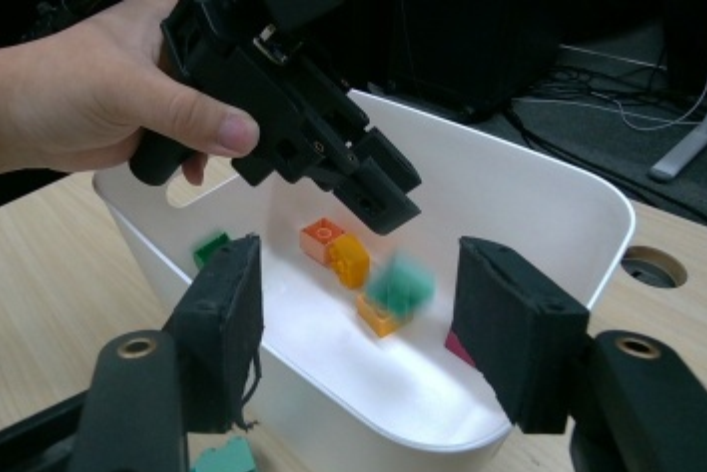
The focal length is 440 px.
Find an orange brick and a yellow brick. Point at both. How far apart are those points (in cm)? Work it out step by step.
Orange brick: pixel (322, 239), depth ≈ 37.2 cm
Yellow brick: pixel (350, 261), depth ≈ 34.3 cm
Gap in the image plane ≈ 2.8 cm
Depth gap = 37.2 − 34.3 = 2.9 cm
Total distance = √(gap in the image plane² + depth gap²) = √(2.8² + 2.9²) = 4.0 cm
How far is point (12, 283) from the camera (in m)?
0.395
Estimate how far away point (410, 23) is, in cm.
168.3
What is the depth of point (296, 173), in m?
0.183
